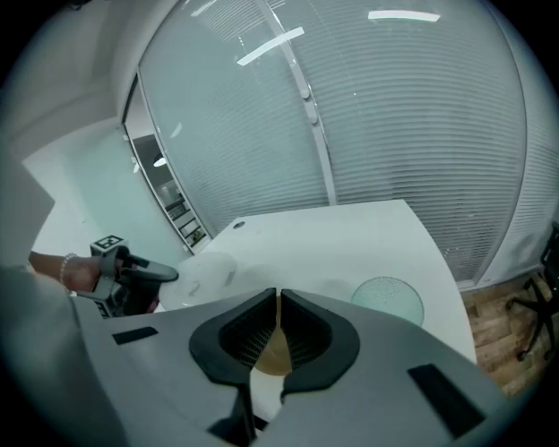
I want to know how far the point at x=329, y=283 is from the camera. 25.0 centimeters
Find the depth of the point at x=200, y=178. 82.6 centimeters
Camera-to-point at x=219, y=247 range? 52.6 centimeters
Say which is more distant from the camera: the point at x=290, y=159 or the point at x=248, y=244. The point at x=290, y=159
